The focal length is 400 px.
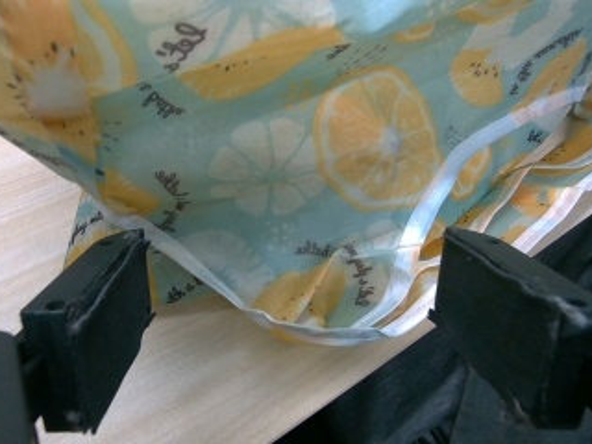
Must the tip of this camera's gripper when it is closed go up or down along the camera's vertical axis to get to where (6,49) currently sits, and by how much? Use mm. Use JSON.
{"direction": "up", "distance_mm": 35}

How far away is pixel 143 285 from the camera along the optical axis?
9.2 centimetres

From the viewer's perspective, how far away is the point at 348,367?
6.29 inches

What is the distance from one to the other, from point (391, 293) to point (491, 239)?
5.6 cm

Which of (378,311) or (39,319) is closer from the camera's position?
(39,319)

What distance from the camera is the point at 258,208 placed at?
0.129 meters

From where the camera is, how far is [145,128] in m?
0.095

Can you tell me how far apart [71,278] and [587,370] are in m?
0.090

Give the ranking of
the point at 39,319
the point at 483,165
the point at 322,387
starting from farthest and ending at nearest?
the point at 483,165 → the point at 322,387 → the point at 39,319

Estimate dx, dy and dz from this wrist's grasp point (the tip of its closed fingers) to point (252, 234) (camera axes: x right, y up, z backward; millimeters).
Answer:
(-15, 3, -21)

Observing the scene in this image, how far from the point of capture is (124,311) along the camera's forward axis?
81 millimetres

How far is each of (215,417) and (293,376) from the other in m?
0.032

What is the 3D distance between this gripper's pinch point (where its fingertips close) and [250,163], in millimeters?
28

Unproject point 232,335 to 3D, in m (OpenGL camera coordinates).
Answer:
(-0.026, -0.045, -0.158)

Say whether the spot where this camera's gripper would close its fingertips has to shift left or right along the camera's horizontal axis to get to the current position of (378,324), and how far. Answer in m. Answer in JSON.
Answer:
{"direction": "right", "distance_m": 0.028}

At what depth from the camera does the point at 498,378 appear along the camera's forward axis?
0.080 meters

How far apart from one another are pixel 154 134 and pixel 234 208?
36mm

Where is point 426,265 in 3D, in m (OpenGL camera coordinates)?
(0.052, -0.017, -0.166)

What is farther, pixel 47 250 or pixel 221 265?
pixel 47 250

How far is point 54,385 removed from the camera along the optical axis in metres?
0.064

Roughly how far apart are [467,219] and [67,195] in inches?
7.15

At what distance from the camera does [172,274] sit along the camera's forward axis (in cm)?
14.1

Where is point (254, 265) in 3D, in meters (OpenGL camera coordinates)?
(-0.014, -0.015, -0.135)

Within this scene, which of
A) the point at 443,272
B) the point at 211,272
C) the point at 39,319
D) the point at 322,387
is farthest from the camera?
the point at 322,387

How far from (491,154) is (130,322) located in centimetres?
15.9

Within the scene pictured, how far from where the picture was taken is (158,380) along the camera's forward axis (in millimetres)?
147

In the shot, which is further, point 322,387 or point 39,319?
point 322,387
